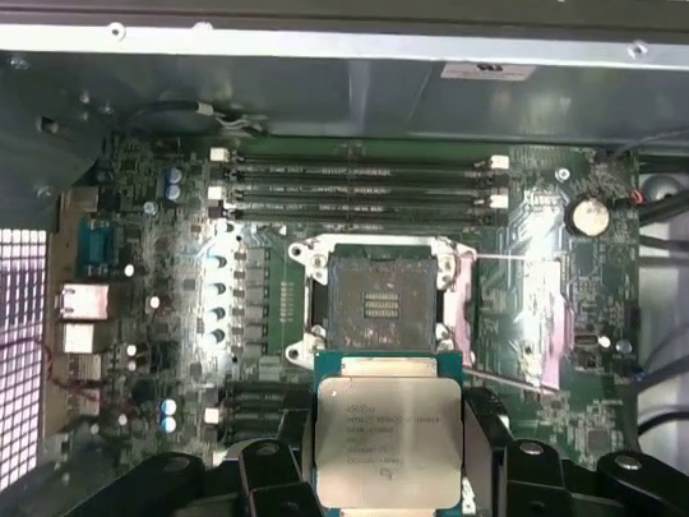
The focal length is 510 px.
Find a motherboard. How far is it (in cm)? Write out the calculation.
Location: (239, 255)
Edges: (59, 303), (636, 303)
Size in the image = 636 - 59 = 577 px
True size ≈ 30.5 cm
Depth = focal length × true size / size in the image = 510 × 30.5 / 577 = 27.0 cm
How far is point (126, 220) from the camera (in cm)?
28.0
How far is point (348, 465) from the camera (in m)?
0.14
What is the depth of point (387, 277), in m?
0.28
